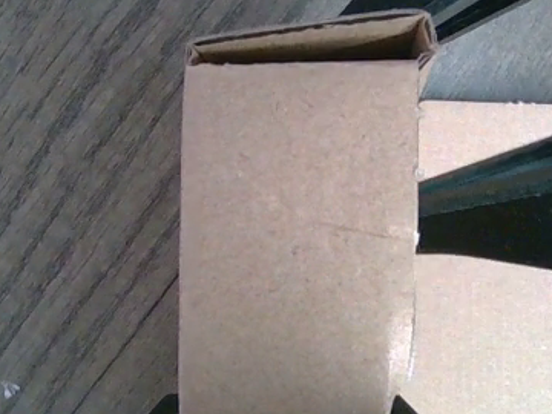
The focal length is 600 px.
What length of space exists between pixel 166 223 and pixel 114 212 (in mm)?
17

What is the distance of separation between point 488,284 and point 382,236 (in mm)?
184

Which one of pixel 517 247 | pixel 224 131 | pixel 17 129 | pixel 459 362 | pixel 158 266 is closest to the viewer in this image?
pixel 224 131

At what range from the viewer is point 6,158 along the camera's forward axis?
0.595 feet

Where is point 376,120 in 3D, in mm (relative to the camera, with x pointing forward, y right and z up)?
(73, 12, 11)

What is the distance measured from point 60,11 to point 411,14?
0.449 feet

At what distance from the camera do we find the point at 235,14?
19.4 centimetres

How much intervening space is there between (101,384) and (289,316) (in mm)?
149

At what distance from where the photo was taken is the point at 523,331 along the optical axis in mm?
250

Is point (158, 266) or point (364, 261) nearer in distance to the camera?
point (364, 261)

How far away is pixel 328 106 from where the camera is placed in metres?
0.073

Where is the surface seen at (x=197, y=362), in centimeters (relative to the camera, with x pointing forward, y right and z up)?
(7.4, -1.0, -1.9)

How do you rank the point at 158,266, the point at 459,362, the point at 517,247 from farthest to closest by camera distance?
1. the point at 459,362
2. the point at 158,266
3. the point at 517,247

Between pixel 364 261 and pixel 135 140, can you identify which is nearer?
pixel 364 261

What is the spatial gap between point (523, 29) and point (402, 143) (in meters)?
0.183

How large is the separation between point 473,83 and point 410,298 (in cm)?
17.1

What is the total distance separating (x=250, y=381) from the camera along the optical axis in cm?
7.4

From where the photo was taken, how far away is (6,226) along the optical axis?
18.5 cm

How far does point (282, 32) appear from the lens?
0.077 metres

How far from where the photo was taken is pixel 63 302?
0.637 feet

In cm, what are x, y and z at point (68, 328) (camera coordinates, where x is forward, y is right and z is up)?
(19.6, -6.8, -4.0)

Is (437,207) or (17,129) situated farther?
(17,129)

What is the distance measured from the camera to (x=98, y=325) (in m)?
0.199
